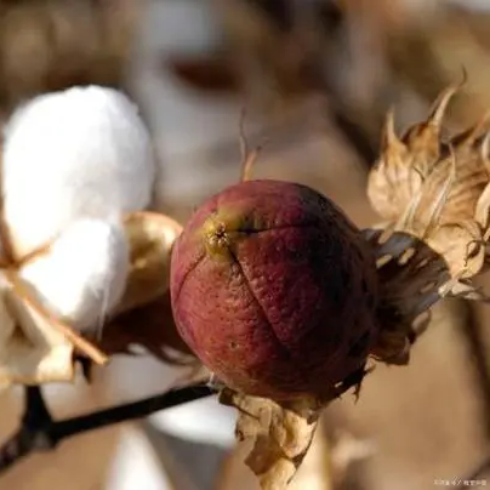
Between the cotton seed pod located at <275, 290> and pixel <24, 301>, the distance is 66 mm.
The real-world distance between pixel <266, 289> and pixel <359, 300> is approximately 20 mm.
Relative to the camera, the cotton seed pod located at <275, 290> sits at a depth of 360 mm.
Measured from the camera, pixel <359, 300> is 372 mm away.
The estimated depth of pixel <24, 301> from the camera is 411 mm.
